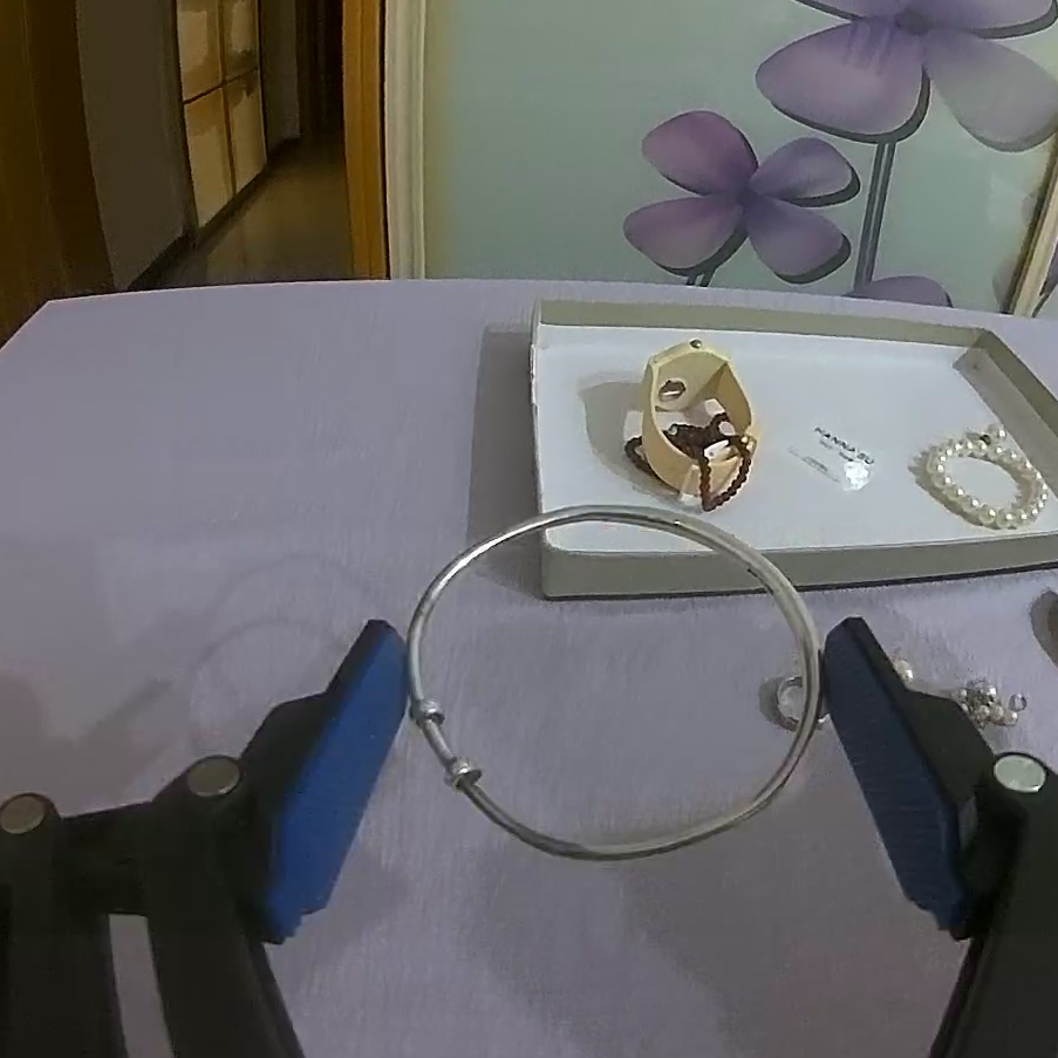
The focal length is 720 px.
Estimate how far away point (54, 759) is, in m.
0.171
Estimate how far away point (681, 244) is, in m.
0.812
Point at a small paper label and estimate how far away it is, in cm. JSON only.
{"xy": [826, 452], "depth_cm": 34.7}
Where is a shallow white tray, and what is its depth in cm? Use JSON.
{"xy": [885, 383], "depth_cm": 40.5}
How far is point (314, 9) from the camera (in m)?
2.902
